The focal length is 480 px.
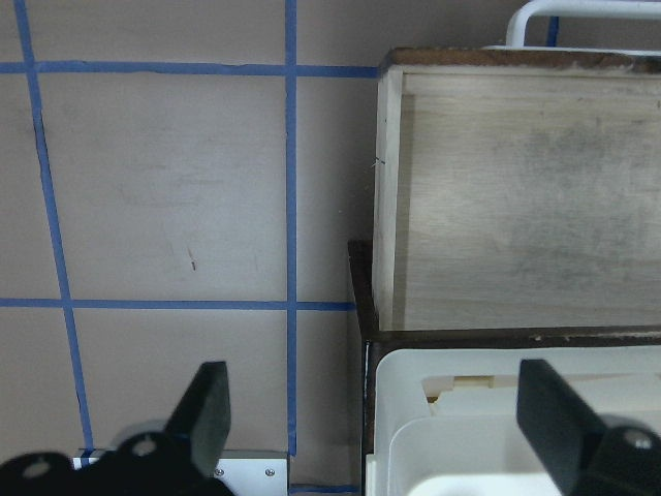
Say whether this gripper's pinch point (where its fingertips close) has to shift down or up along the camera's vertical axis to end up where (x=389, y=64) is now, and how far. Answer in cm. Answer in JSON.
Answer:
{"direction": "up", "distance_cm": 14.2}

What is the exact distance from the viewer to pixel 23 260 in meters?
0.497

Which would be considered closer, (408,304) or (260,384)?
(408,304)

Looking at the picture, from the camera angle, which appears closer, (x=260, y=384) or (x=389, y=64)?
(x=389, y=64)

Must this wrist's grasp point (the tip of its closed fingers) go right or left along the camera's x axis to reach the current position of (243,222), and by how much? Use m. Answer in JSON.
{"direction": "left", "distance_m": 0.108}

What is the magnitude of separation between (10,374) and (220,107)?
384 millimetres

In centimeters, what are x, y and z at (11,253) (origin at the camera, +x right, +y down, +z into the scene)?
(-33.6, 0.8, 49.5)

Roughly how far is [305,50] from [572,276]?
30.0cm

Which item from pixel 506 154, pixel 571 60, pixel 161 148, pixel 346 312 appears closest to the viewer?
pixel 571 60

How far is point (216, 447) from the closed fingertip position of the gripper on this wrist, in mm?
55

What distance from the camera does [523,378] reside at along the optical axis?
14.0 cm

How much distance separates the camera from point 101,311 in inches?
20.31

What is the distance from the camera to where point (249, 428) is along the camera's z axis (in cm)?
56.4

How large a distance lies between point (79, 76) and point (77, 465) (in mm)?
423

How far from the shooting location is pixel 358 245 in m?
0.493

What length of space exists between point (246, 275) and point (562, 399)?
41.7 cm

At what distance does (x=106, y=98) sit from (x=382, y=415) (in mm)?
379

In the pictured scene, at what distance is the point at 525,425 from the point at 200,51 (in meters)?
0.417

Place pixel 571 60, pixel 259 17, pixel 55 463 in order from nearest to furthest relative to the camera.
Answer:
pixel 55 463 < pixel 571 60 < pixel 259 17

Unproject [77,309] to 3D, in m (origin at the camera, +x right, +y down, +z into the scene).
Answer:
(-0.279, 0.067, 0.515)

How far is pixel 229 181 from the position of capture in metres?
0.475

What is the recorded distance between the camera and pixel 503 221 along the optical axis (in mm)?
362

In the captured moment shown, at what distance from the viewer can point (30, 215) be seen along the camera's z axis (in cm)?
48.3

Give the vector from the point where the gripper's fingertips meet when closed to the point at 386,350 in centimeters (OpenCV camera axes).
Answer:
(1.8, 2.6, 14.1)

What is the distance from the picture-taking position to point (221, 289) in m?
0.510

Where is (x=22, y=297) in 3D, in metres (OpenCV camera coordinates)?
(-0.335, 0.054, 0.509)

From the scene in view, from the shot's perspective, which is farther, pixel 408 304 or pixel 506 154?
pixel 408 304
